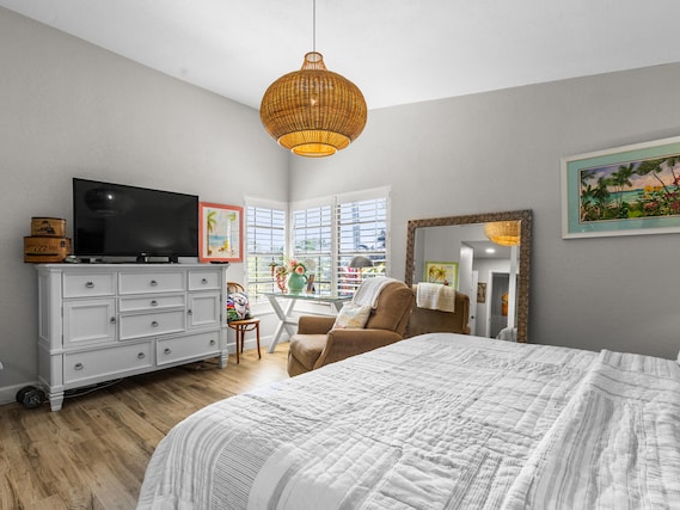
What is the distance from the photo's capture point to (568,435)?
96 cm

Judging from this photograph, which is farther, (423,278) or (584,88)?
(423,278)

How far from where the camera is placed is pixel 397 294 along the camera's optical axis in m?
3.18

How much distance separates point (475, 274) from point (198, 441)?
3.00 m

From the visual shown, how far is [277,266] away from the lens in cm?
501

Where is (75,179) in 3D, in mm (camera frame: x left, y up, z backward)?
(2162, 617, -3036)

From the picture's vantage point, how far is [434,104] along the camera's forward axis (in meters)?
3.90

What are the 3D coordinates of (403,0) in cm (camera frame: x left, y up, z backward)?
(-42, 168, -248)

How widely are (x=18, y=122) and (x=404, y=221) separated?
11.6 ft

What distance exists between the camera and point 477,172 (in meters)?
3.62

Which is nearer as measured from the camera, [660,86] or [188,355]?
[660,86]

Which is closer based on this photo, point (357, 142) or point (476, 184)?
point (476, 184)

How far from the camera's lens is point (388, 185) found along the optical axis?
424 cm

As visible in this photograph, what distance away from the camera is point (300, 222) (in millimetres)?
5143

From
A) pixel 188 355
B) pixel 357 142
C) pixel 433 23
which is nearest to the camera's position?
pixel 433 23

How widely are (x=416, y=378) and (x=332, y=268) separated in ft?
10.7

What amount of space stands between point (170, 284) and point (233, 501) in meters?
2.82

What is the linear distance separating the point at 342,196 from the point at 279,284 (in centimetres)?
143

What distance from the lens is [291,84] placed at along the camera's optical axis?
1.98 meters

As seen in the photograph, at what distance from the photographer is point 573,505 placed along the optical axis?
72cm

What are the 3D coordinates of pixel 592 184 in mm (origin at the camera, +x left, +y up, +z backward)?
(-2016, 564, -3013)

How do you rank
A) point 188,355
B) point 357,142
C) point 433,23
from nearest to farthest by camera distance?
point 433,23
point 188,355
point 357,142

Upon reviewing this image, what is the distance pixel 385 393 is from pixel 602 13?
2755 mm
